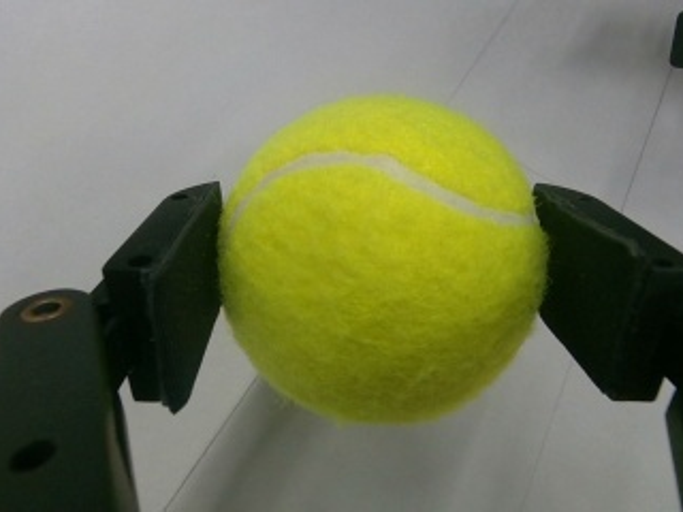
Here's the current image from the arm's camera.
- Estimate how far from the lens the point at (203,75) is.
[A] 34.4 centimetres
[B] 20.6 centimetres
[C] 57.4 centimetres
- B
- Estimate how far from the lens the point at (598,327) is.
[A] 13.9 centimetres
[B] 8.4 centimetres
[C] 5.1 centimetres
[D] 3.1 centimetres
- B
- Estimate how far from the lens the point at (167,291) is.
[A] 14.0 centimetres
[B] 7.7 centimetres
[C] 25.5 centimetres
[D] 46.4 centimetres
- B
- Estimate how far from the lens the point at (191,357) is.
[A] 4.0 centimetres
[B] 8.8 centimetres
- B
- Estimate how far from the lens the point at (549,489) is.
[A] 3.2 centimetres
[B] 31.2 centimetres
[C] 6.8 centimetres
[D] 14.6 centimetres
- D
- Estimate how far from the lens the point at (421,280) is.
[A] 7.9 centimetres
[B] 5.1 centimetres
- A
